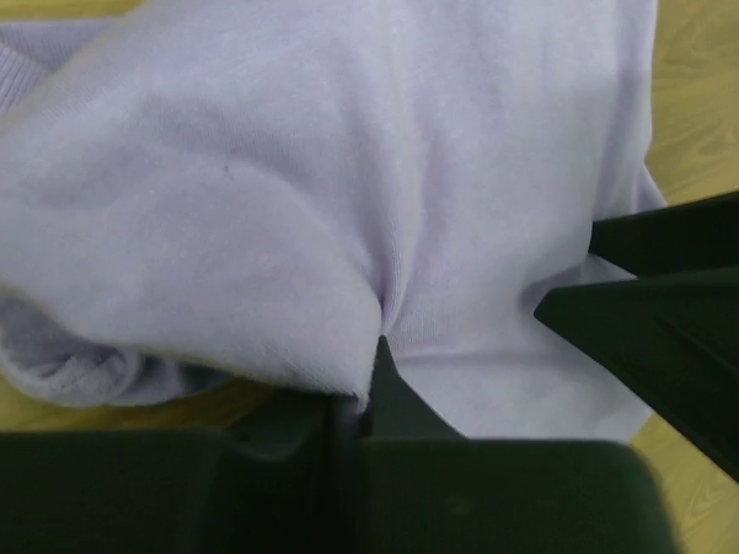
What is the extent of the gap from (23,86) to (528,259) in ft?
0.509

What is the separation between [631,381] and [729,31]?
32.1 centimetres

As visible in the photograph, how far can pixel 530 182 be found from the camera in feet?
0.578

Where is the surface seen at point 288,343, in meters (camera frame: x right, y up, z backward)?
(-0.017, -0.014, -0.099)

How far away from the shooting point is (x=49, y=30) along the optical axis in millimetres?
110

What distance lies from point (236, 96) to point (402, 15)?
0.063 metres

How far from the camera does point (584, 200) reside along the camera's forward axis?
0.642 ft

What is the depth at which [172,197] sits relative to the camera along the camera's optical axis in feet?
0.354

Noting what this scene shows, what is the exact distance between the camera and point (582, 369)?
0.189m

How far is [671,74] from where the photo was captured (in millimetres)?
283

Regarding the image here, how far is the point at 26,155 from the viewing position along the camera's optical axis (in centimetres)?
9.3

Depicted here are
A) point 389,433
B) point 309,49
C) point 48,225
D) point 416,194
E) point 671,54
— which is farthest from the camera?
point 671,54

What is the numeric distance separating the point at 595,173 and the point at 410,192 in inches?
4.04

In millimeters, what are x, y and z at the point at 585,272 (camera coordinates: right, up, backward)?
(91, 2, -202)

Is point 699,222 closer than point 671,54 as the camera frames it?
Yes

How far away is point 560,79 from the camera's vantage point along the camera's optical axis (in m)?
0.184

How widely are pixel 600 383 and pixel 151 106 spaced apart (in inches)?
7.30

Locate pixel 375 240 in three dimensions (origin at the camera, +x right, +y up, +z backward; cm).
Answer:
(0.2, 1.0, -13.5)

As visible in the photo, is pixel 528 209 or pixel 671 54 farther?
pixel 671 54

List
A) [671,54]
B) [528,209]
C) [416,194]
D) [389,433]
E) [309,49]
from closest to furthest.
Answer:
[389,433], [309,49], [416,194], [528,209], [671,54]

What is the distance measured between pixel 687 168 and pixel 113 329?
1.066ft

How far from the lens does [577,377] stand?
0.619 feet

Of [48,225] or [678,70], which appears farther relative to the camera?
[678,70]
